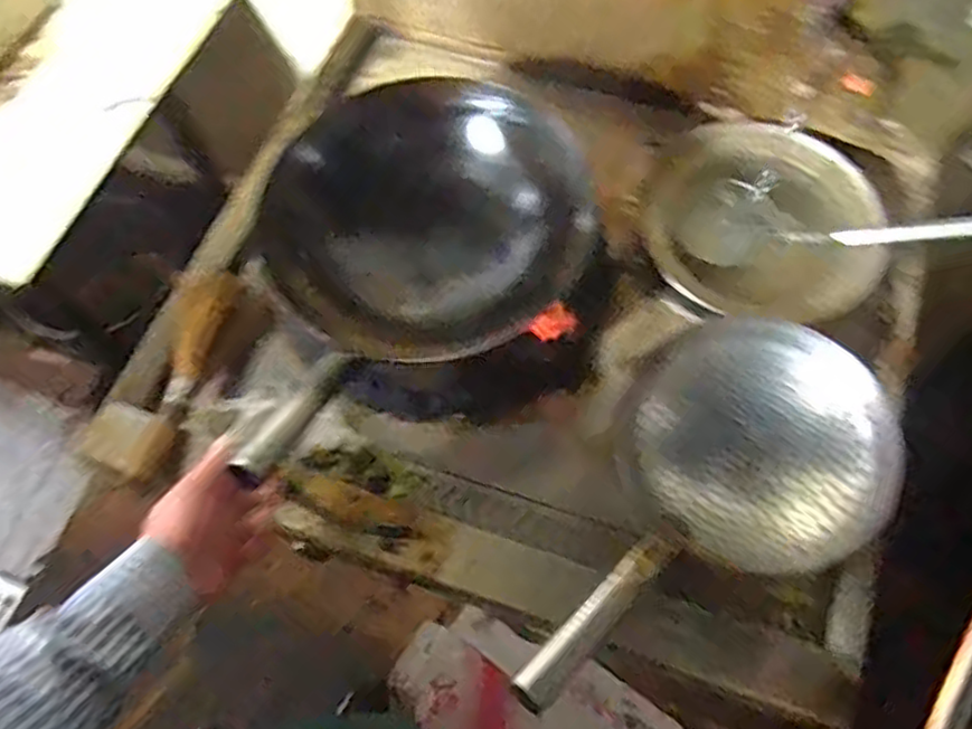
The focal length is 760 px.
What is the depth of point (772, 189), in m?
0.946
